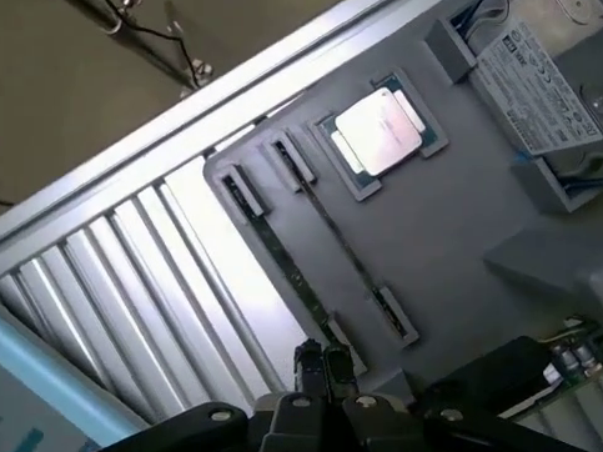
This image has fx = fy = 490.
Query: What's the actual width across the processor chip, in cm?
Result: 3.7 centimetres
Query: Please report the distance between the lens and the ram. Measure in cm.
Result: 30.9 centimetres
Query: Nearer to camera: the hard drive, or the grey tray?
Result: the hard drive
Query: I'd like the distance from the camera to the processor chip. Measure in cm.
Result: 28.7 centimetres
